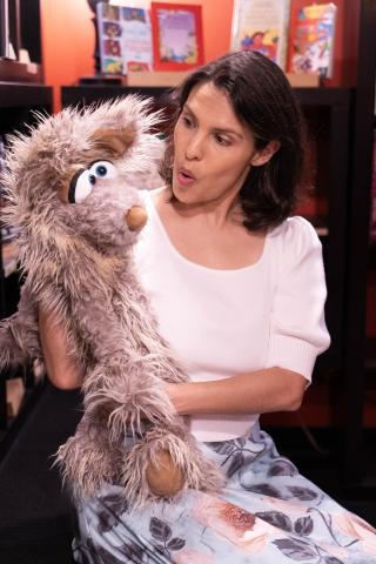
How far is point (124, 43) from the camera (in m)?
2.496
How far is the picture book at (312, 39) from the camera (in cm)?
249.2
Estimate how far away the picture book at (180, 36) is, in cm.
253.1
